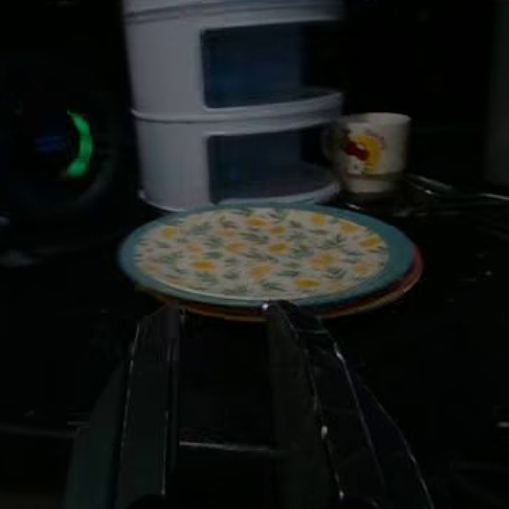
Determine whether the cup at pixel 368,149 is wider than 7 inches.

nope

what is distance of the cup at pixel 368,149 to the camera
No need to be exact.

62 centimetres or so.

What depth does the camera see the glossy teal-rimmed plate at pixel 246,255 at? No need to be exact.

Around 44 centimetres.

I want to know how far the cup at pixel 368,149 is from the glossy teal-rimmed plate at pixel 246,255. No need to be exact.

Straight line: 27 centimetres.

